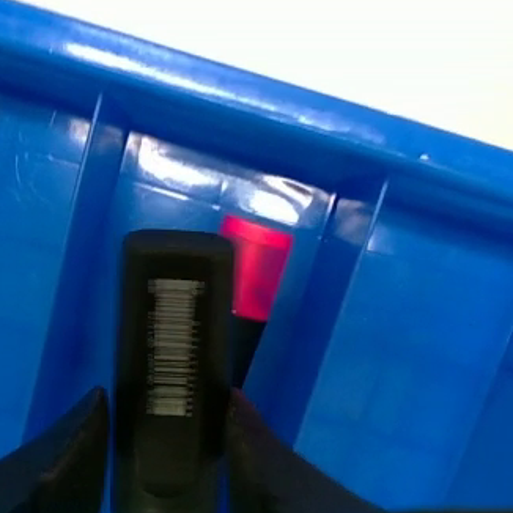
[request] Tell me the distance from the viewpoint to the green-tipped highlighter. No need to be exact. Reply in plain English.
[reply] 6 in from the camera.
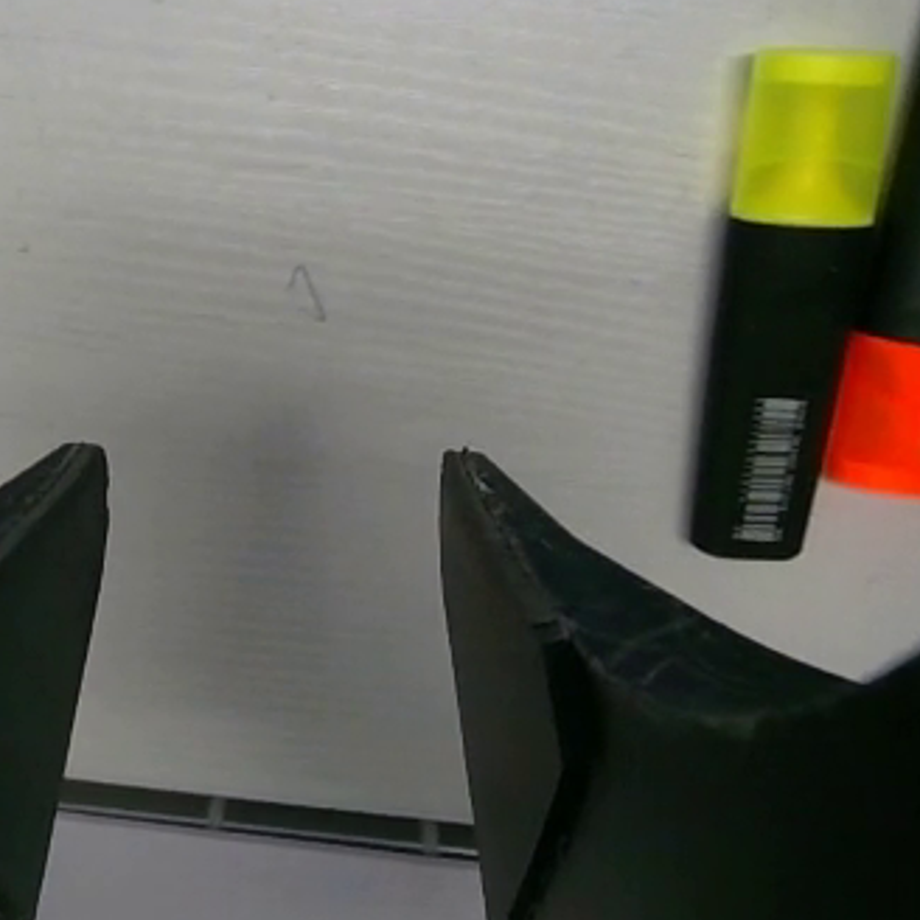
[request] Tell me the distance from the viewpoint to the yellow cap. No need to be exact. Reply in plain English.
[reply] 8 in from the camera.
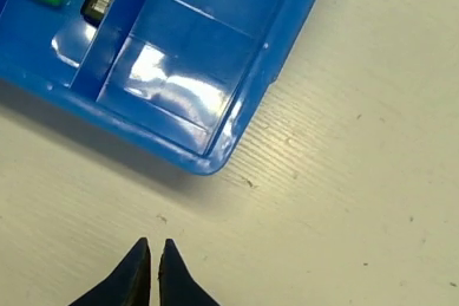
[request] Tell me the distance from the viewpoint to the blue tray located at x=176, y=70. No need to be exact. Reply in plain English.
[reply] 12 in from the camera.
